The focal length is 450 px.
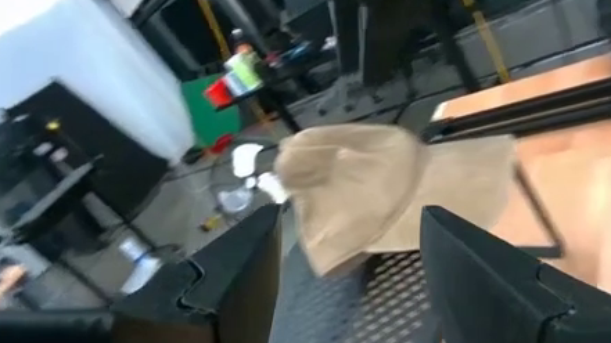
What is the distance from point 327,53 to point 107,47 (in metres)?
2.358

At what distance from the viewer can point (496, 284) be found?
71 mm

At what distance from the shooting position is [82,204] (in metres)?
3.036

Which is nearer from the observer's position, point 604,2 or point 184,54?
point 604,2

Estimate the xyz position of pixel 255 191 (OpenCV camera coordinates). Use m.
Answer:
(-0.280, 0.111, 2.543)

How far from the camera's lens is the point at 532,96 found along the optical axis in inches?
29.99

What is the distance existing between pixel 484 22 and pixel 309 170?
7.758ft

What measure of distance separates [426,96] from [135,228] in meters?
2.160

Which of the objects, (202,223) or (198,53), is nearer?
(202,223)

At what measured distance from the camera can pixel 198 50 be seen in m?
3.935

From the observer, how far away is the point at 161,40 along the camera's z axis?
12.958 ft

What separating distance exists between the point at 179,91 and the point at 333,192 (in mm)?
4068

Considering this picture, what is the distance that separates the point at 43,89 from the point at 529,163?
393.7 cm

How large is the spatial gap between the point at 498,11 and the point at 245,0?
2.024 metres

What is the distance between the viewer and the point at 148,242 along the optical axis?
10.151ft

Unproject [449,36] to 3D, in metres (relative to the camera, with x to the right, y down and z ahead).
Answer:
(0.758, -0.711, 2.307)

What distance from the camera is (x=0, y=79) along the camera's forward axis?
3467 millimetres

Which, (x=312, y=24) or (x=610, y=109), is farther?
(x=312, y=24)

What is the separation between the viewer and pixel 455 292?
8.7cm

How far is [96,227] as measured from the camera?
3.173 m

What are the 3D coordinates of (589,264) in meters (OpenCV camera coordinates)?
(0.299, 0.098, 0.467)

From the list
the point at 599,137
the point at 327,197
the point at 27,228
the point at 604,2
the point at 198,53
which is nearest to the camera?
the point at 327,197

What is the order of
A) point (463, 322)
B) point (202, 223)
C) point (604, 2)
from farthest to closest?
point (202, 223), point (604, 2), point (463, 322)
